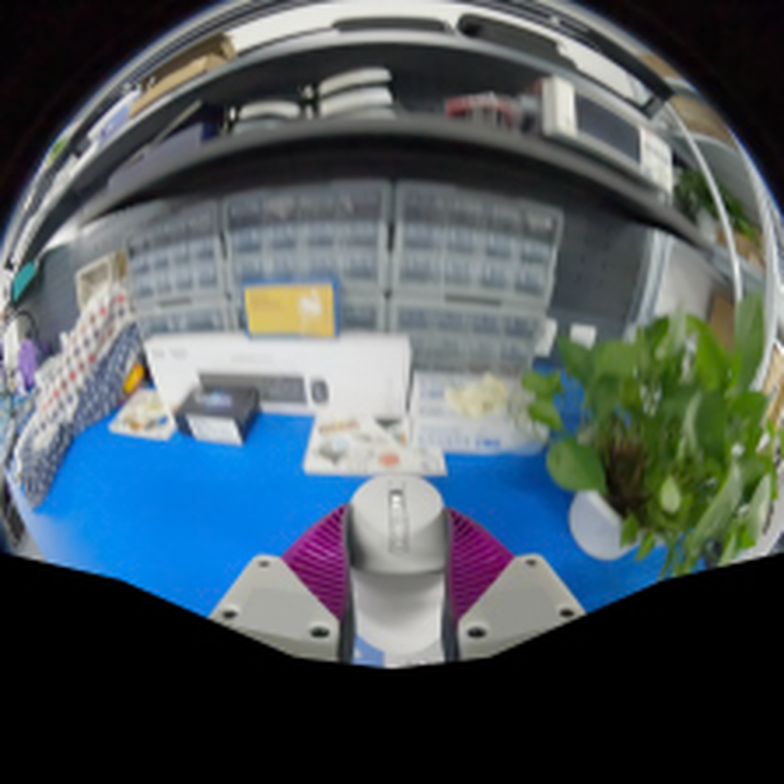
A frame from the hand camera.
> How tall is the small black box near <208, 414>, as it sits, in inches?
2.1 inches
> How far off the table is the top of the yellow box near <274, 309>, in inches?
8.7 inches
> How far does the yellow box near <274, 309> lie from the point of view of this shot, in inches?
16.7 inches
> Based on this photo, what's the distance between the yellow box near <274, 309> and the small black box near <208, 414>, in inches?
8.0 inches
